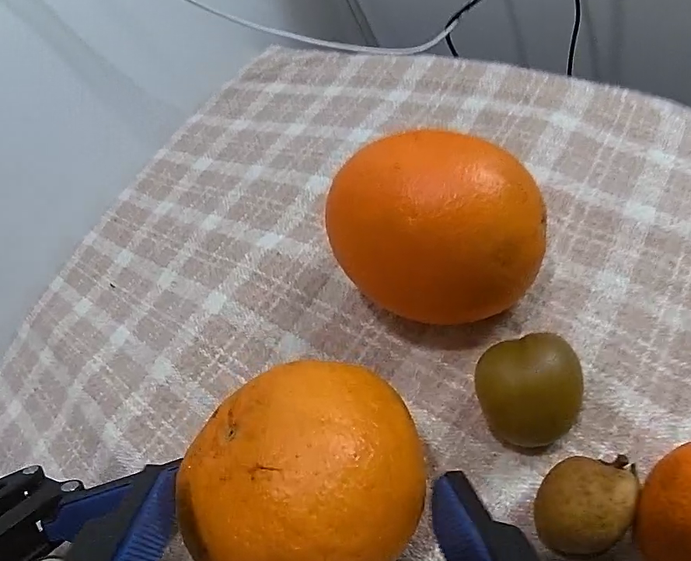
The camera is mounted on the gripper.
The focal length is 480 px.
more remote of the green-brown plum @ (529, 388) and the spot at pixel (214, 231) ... The spot at pixel (214, 231)
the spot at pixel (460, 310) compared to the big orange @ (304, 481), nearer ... The big orange @ (304, 481)
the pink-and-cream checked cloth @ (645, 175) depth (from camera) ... 170 mm
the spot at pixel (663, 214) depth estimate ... 157 mm
